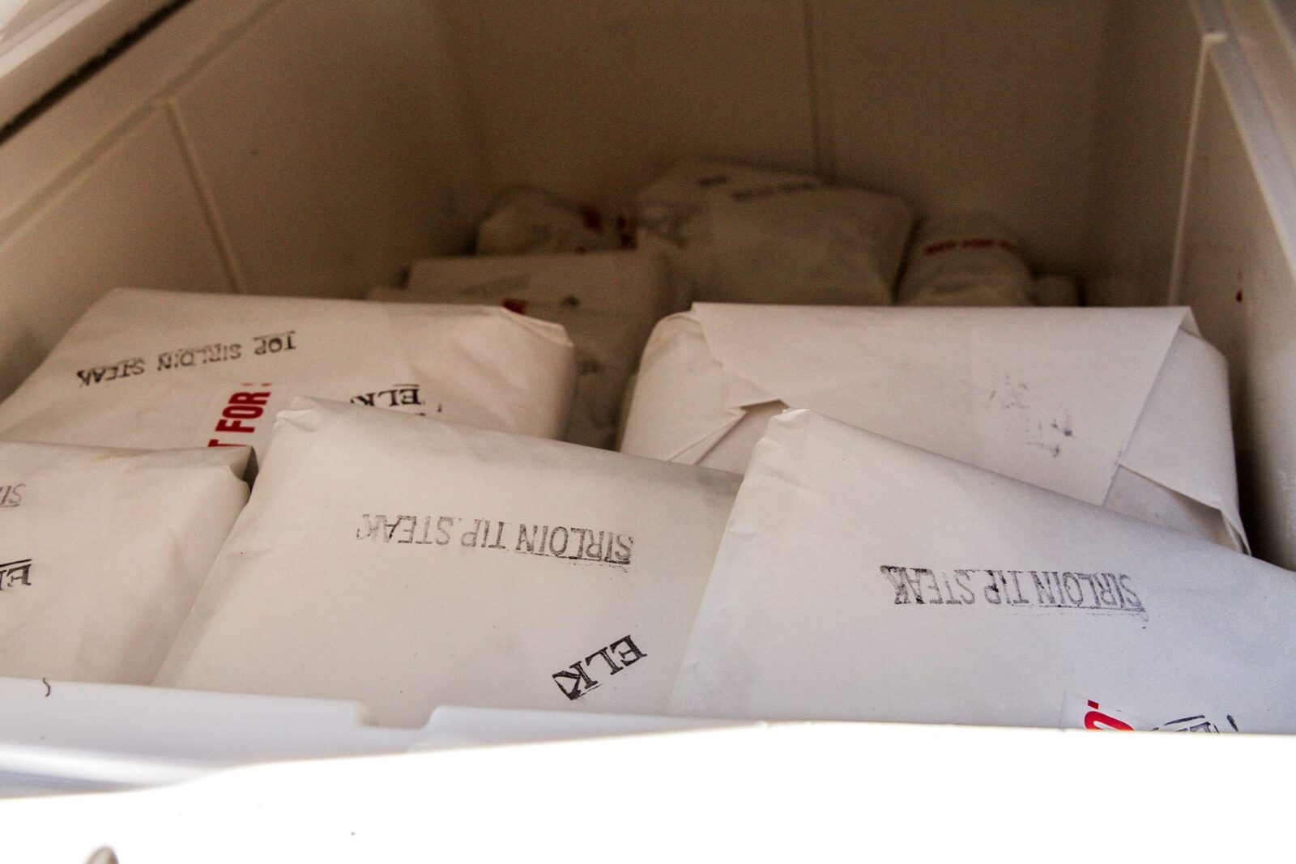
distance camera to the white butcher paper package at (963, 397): 0.586 metres
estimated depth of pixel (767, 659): 0.476 metres
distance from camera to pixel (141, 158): 0.762 metres
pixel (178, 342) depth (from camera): 0.650 metres
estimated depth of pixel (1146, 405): 0.577 metres
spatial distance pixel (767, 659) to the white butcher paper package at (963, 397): 0.159 metres
